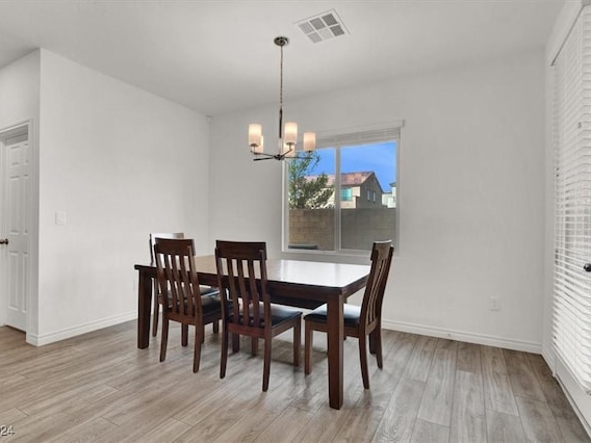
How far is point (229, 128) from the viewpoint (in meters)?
4.80

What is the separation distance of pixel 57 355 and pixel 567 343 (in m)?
3.73

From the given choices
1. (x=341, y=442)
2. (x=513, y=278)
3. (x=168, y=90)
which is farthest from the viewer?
(x=168, y=90)

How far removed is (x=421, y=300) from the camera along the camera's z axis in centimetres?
352

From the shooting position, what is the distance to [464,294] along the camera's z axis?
131 inches

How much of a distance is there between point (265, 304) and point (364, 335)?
26.7 inches

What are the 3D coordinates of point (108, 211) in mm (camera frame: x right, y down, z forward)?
(-1994, -105, 3683)

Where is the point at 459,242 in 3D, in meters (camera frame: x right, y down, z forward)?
(1.56, 0.20, 3.36)

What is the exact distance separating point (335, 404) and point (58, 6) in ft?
10.8

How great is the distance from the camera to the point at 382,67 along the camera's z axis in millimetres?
3410

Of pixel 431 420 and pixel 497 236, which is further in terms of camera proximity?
pixel 497 236

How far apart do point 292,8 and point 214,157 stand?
2.76 metres

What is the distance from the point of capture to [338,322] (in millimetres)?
2139

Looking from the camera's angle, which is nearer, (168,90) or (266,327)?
(266,327)

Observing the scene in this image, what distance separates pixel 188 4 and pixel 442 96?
2428 mm

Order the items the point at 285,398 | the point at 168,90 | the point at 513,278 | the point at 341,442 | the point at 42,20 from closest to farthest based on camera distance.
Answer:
1. the point at 341,442
2. the point at 285,398
3. the point at 42,20
4. the point at 513,278
5. the point at 168,90

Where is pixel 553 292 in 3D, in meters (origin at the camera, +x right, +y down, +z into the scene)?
(1.95, 0.54, 2.69)

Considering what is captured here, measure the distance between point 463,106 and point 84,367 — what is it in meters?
3.95

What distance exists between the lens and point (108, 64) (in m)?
3.39

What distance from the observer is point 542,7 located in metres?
2.48

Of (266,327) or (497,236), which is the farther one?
(497,236)

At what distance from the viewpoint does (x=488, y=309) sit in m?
3.23

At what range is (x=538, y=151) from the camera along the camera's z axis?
305 cm
